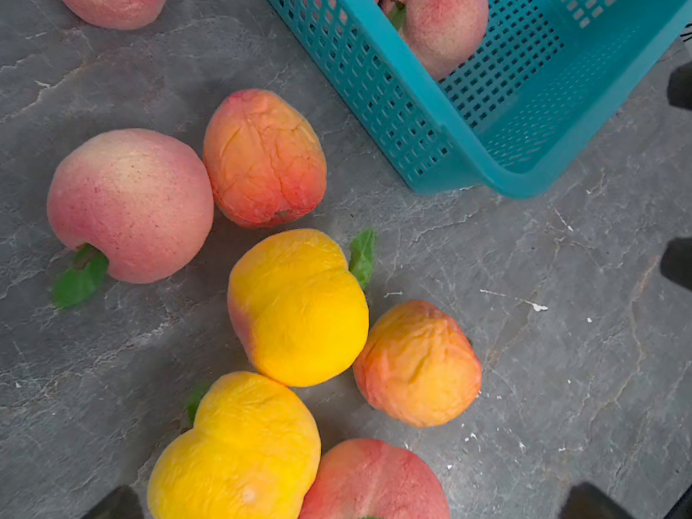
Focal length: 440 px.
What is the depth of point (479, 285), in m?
0.346
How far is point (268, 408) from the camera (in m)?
0.202
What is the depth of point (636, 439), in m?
0.370
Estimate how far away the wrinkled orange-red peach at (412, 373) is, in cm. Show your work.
Actual size: about 6.3 cm
Endpoints: (378, 408), (459, 326)
Size in pixels = sqrt((459 - 378)^2 + (408 - 326)^2) = 115 px
Depth = focal length * actual size / size in pixels = 440 * 6.3 / 115 = 24.1 cm
